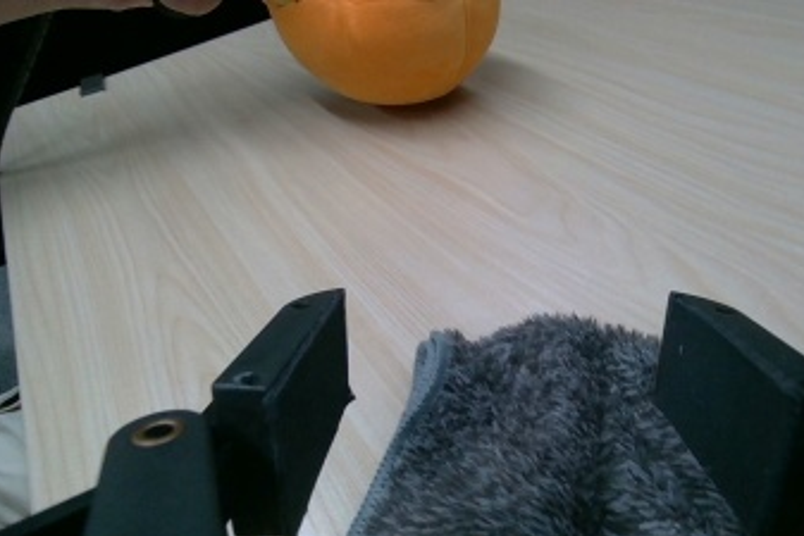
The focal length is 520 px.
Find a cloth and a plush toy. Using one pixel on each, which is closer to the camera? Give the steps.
Cloth: at (545, 489), depth: about 11.7 cm
Plush toy: at (390, 44), depth: about 29.2 cm
Depths: 11.7 < 29.2
Closer: cloth
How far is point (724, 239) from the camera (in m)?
0.221
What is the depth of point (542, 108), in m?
0.324
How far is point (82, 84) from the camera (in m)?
0.482
